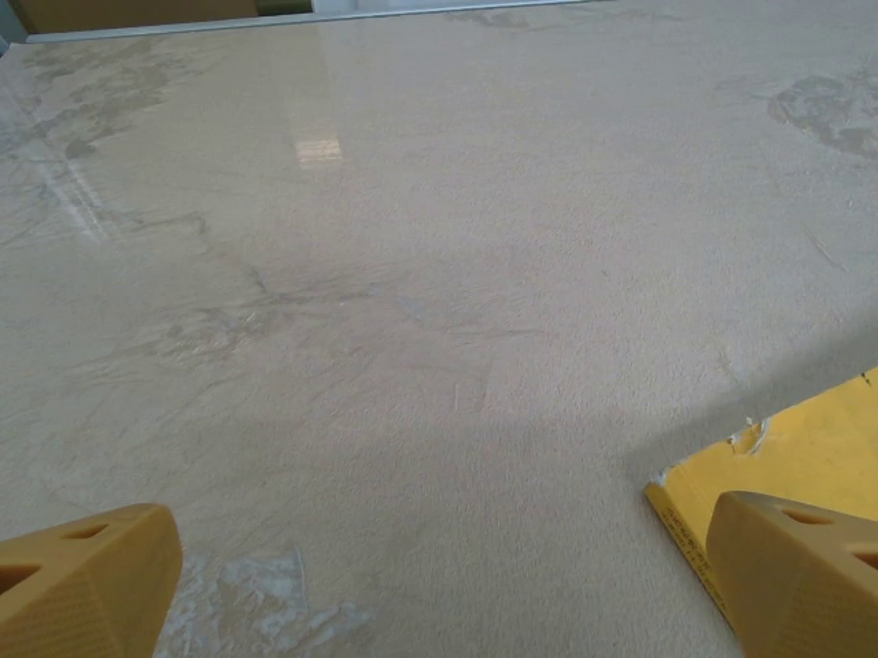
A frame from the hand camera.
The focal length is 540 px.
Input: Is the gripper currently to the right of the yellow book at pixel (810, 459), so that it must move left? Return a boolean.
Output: False
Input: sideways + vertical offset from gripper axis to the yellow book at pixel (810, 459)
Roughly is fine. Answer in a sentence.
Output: The alignment correction needed for the yellow book at pixel (810, 459) in the gripper frame is 10cm right and 2cm down.
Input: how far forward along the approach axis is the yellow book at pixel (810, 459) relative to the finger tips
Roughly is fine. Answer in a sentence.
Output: The gripper's remaining advance to be level with the yellow book at pixel (810, 459) is 4cm.
